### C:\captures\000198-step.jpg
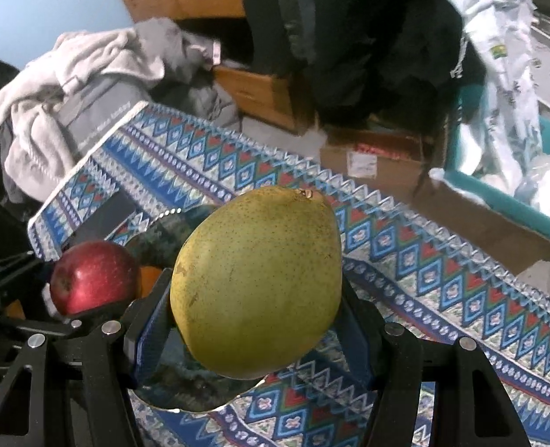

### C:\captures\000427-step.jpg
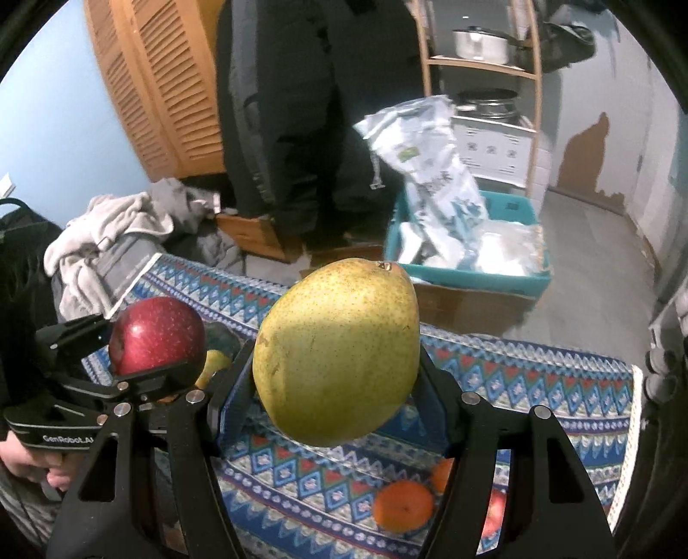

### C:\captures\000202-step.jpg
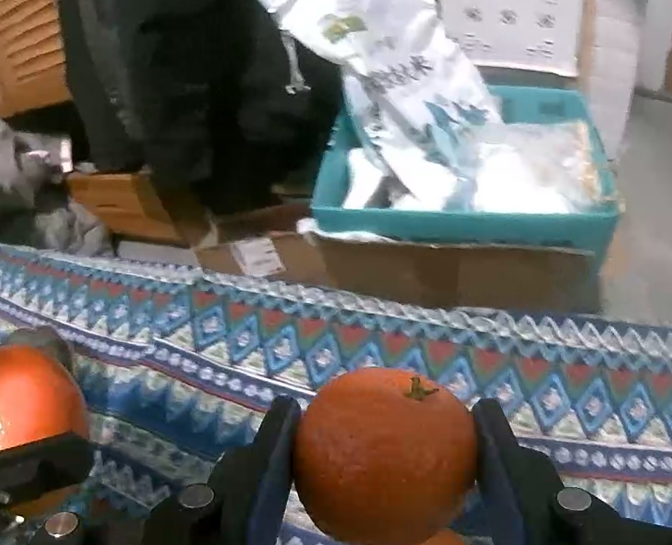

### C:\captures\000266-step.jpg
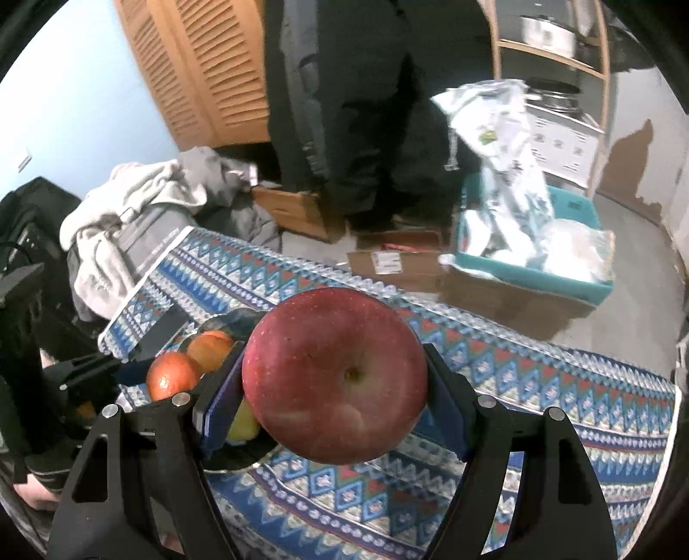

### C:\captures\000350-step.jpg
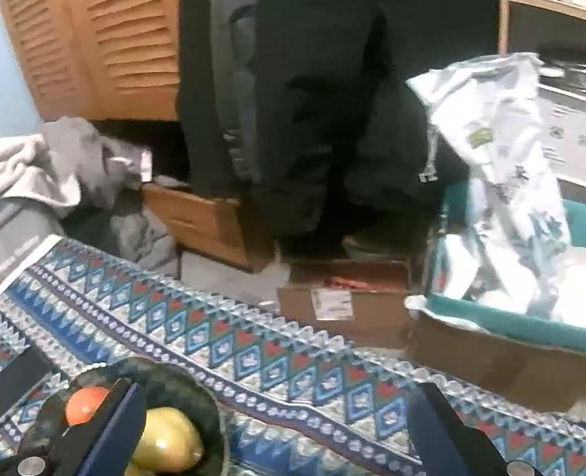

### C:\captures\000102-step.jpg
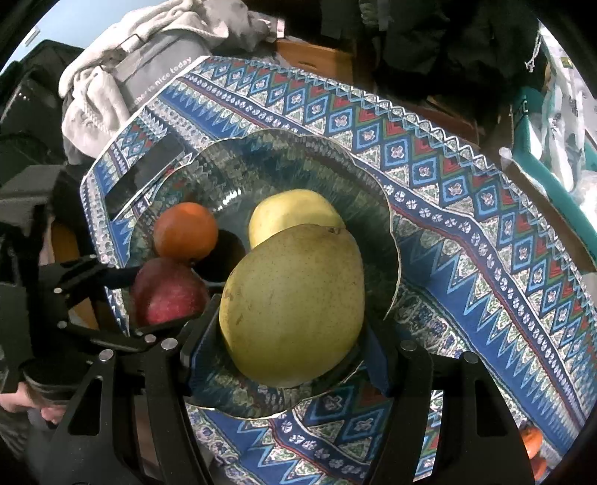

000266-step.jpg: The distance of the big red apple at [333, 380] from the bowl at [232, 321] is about 14.2 inches.
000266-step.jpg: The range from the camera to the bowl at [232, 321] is 15.9 inches.
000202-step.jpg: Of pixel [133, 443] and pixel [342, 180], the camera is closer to pixel [133, 443].
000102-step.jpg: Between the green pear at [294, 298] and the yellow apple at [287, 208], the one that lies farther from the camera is the yellow apple.
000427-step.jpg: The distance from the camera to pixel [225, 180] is 41.3 inches.
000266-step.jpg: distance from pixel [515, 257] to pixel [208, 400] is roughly 20.2 inches
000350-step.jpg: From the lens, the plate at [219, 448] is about 12.2 inches away.
